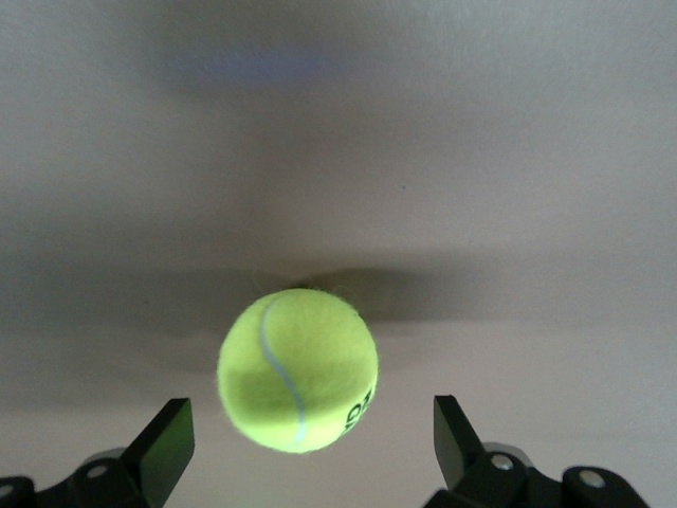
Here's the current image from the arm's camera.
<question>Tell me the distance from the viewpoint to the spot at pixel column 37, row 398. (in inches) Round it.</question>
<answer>Estimated at 9 in.</answer>
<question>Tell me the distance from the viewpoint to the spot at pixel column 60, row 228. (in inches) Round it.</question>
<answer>Estimated at 7 in.</answer>
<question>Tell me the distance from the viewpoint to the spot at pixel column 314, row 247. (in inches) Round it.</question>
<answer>Estimated at 7 in.</answer>
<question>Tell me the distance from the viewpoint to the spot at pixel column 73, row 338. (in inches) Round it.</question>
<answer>Estimated at 8 in.</answer>
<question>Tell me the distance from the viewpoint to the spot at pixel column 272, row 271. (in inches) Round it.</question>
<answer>Estimated at 8 in.</answer>
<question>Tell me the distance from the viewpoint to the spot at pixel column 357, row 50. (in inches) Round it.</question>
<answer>Estimated at 6 in.</answer>
